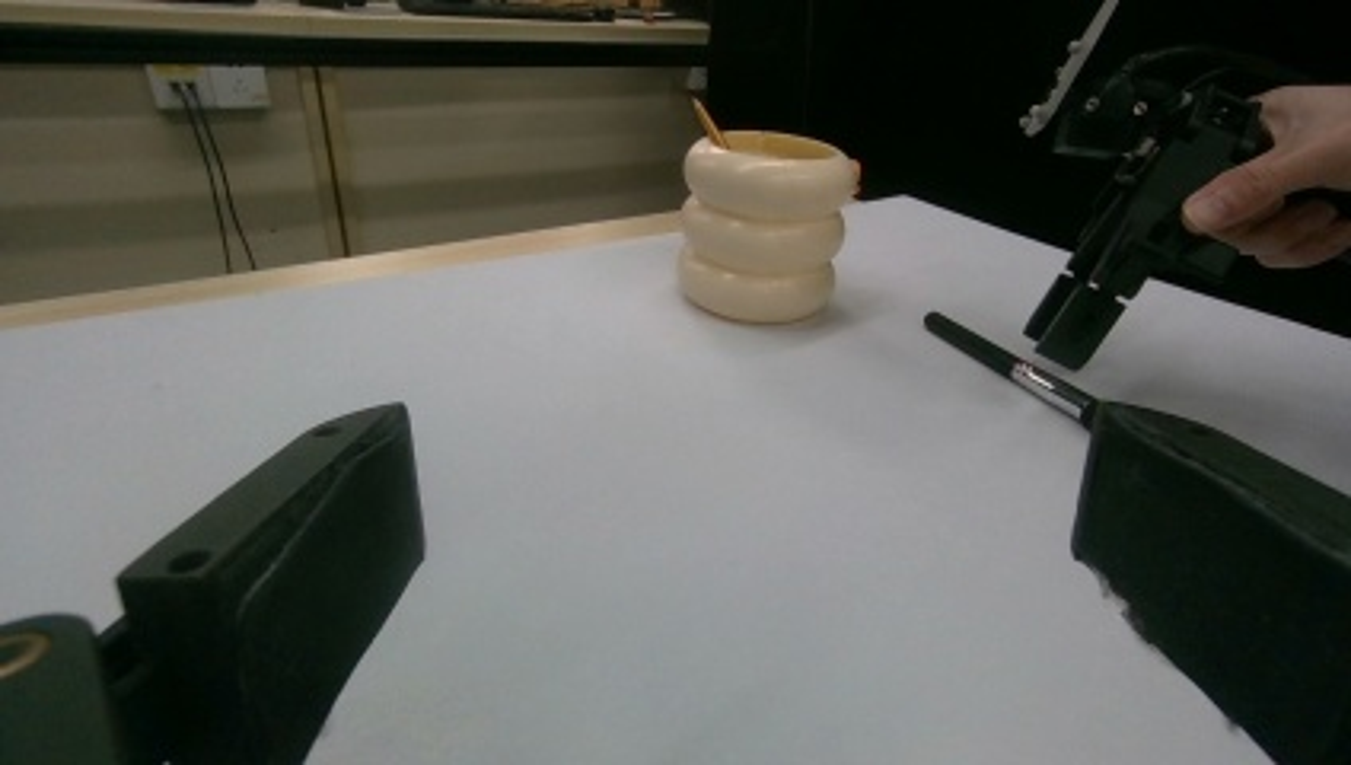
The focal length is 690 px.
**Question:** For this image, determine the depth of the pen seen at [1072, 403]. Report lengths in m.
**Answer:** 0.356 meters

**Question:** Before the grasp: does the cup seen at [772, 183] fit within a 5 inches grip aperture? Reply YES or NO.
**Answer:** YES

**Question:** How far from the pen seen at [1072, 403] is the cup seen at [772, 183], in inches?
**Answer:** 7.7 inches

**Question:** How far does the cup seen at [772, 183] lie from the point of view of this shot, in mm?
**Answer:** 379 millimeters

